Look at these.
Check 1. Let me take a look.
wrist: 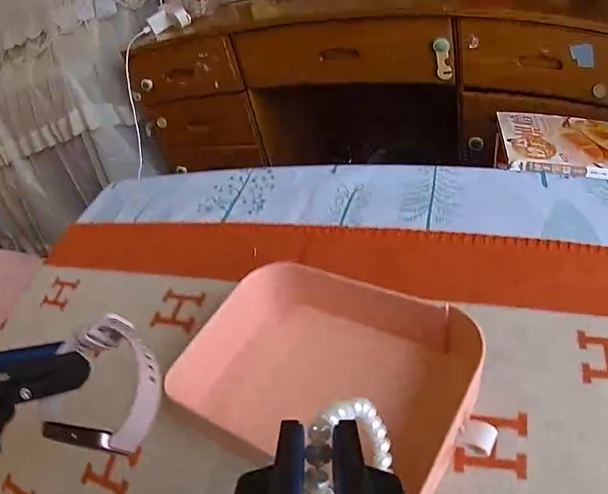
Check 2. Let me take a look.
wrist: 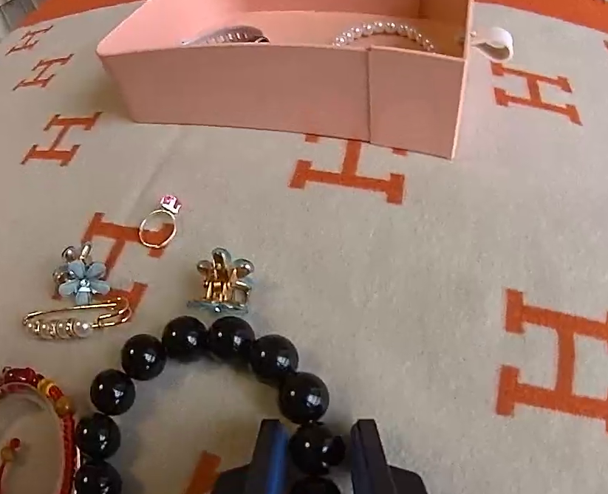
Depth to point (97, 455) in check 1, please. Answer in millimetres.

291 mm.

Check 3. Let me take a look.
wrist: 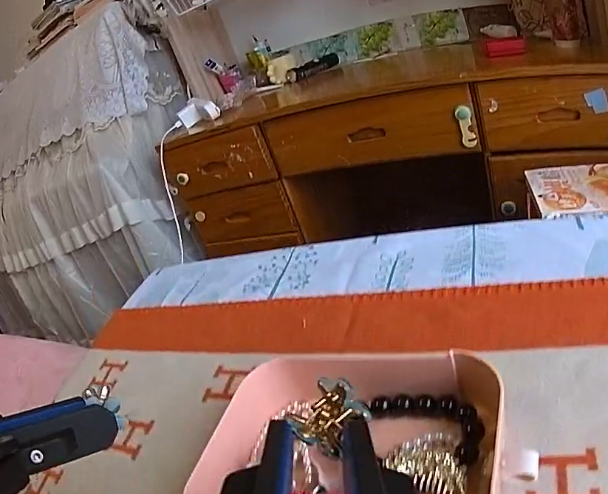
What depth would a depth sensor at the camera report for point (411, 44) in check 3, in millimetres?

1314 mm.

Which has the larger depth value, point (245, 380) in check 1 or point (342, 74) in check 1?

Point (342, 74) in check 1.

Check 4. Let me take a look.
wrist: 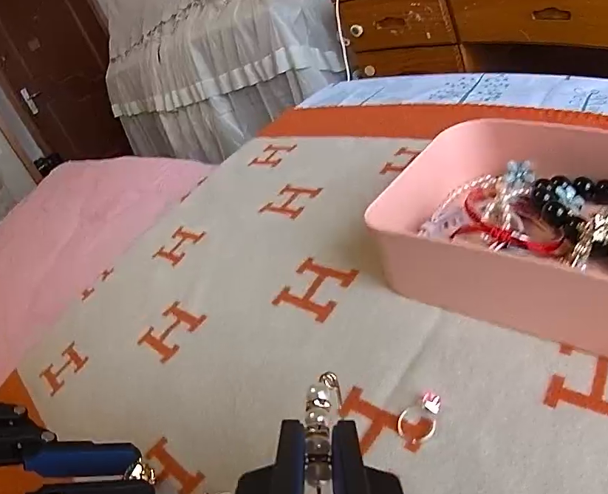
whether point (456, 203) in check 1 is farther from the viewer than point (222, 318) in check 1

Yep.

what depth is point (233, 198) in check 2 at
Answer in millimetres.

184 mm.

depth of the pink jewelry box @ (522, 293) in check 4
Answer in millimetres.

180 mm.

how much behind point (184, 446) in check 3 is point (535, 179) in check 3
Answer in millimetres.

377 mm.

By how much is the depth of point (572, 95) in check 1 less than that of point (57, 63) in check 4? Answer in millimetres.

2030 mm.

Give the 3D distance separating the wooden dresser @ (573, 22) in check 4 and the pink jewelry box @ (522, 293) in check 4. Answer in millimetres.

887 mm.

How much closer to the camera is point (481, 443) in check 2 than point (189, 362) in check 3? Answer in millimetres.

308 mm.

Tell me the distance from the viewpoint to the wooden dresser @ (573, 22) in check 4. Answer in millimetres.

742 mm.

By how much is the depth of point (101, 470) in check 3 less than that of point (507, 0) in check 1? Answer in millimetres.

438 mm.

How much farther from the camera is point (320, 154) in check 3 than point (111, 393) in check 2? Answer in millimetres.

922 mm.

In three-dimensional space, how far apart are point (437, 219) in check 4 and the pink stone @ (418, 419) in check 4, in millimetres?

118 mm.

